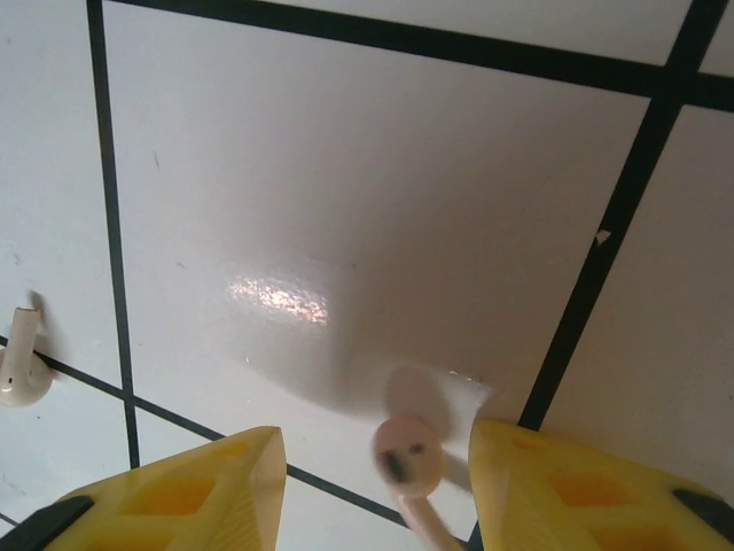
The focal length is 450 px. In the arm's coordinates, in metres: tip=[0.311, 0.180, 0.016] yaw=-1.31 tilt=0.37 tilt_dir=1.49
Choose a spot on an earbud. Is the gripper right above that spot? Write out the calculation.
Earbud: pixel (406, 458)
Where the gripper would land: (385, 430)
Error right in the image ≈ 0.005 m
Error up in the image ≈ -0.005 m
Image right, in the arm's axes = (cos(yaw), sin(yaw)) = (cos(-1.31), sin(-1.31)) = (0.258, -0.966)
Image up, in the arm's axes = (-sin(yaw), cos(yaw)) = (0.966, 0.258)
Move = error right * image right + error up * image up = 0.005 * (0.258, -0.966) + (-0.005) * (0.966, 0.258) = (-0.004, -0.006) m
New position = tip + move = (0.311, 0.180) + (-0.004, -0.006) = (0.307, 0.174) m
Distance to move = sqrt((-0.004)^2 + (-0.006)^2) = 0.007 m
Lined up (within 0.02 m)? 0.007 < 0.02, so yes
